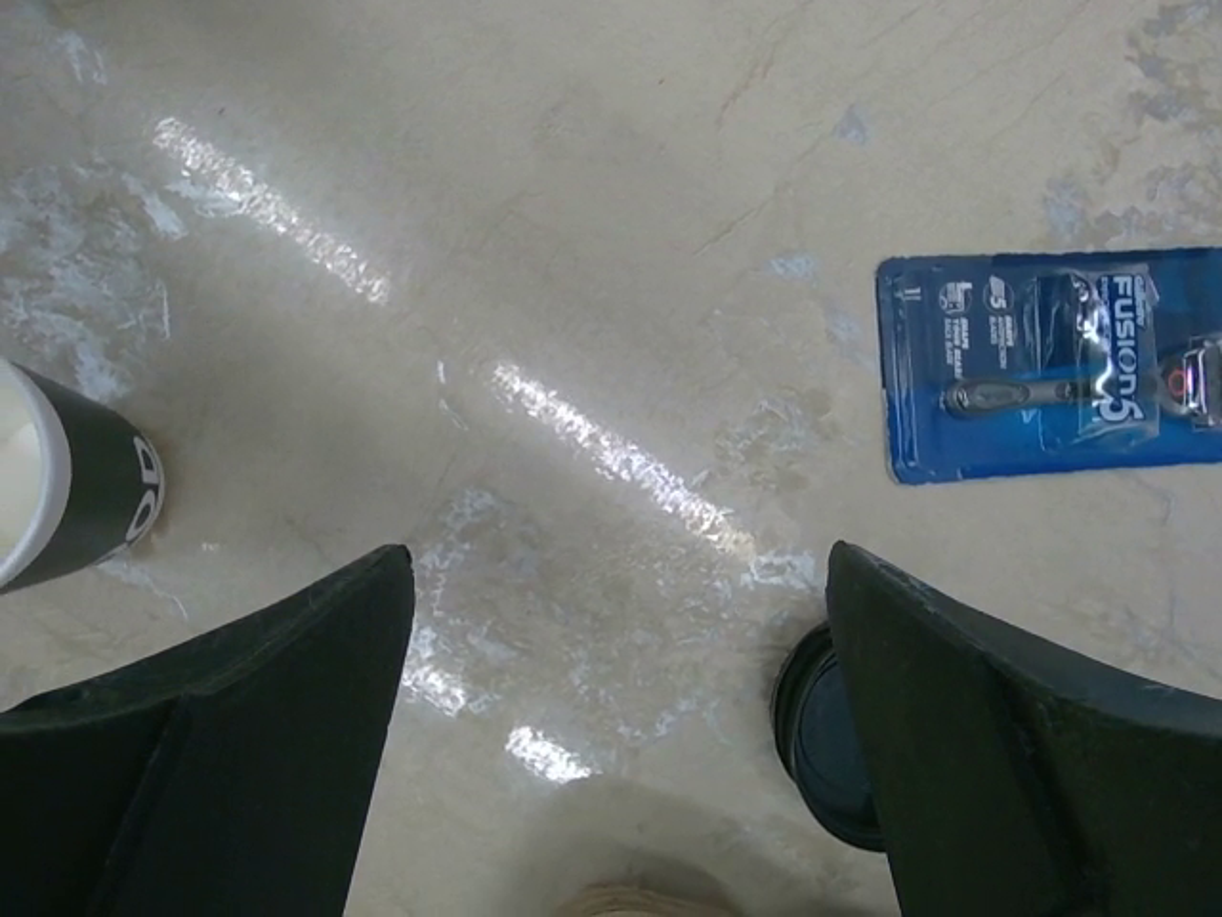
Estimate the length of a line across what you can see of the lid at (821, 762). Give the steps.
Real span ≈ 7.6 cm
Edge pixels: (792, 649), (842, 841)
Span in the image = √((842 − 792)² + (841 − 649)²) = 198 px
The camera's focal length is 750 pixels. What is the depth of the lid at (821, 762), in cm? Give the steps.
Depth = focal length × real span / span in the image = 750 × 7.6 / 198 = 28.8 cm
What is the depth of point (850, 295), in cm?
34.1
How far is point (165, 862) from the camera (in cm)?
7.0
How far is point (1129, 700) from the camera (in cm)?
7.2
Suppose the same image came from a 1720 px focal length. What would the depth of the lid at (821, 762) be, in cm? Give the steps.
Depth = focal length × real span / span in the image = 1720 × 7.6 / 198 = 66.0 cm
